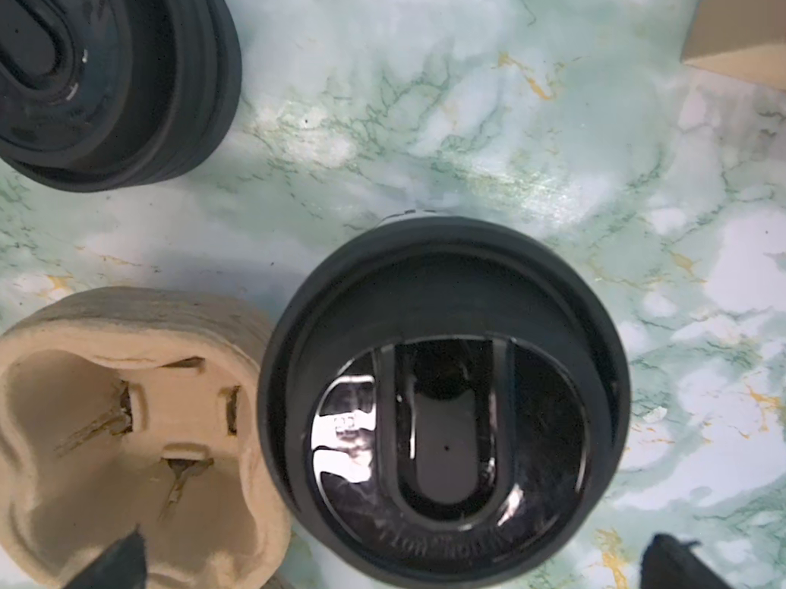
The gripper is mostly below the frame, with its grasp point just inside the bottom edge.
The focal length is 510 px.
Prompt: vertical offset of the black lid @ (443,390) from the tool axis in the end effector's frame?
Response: up by 2.1 cm

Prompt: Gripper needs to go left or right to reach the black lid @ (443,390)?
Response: right

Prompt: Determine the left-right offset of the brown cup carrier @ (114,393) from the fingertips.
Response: left by 10.9 cm

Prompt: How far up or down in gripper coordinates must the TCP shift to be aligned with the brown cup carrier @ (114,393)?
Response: down by 4.5 cm

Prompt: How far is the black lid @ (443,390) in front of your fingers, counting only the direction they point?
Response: 2.1 cm

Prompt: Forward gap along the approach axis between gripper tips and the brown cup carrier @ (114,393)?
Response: 10.2 cm

